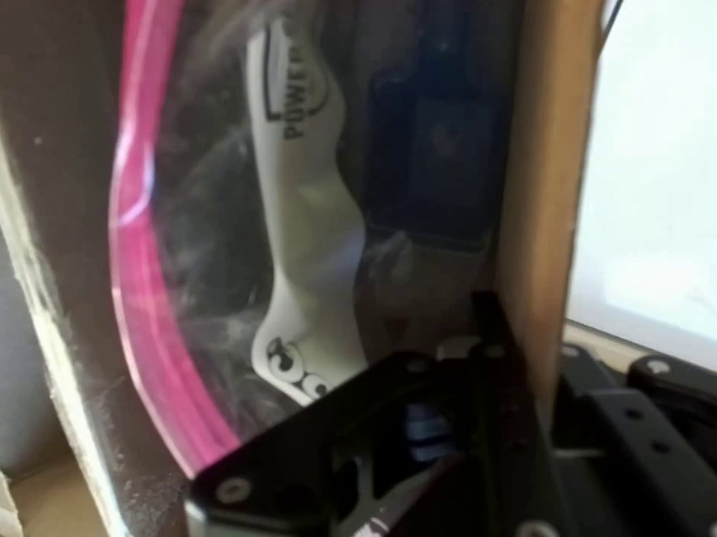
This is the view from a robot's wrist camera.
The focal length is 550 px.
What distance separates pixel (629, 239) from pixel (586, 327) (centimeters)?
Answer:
~9.3 cm
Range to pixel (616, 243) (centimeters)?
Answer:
43.7 cm or so.
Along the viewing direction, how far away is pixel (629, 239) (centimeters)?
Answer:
43.3 cm.
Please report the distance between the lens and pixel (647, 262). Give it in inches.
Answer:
The camera is 17.2 in from pixel (647, 262).
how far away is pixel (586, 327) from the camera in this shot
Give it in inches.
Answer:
Depth: 19.0 in.
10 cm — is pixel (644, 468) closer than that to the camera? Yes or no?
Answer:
yes
